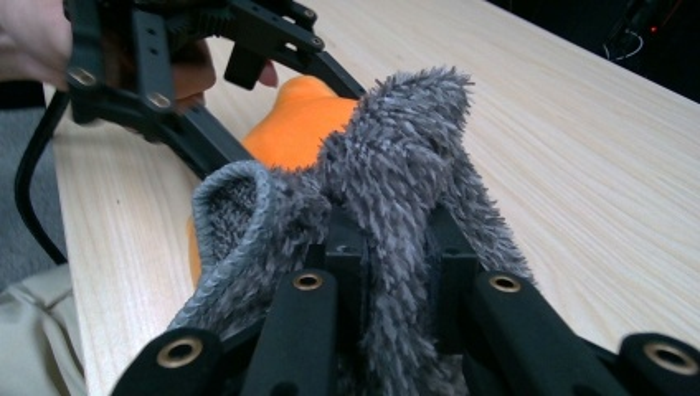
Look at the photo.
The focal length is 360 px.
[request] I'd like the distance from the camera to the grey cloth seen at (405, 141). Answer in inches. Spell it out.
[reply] three inches
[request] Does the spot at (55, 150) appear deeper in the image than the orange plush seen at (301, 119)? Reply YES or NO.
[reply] YES
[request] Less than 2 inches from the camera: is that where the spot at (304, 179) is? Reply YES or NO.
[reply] NO
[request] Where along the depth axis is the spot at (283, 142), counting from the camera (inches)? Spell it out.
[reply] five inches
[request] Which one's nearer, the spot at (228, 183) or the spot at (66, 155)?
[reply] the spot at (228, 183)
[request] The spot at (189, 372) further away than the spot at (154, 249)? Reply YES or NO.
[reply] NO
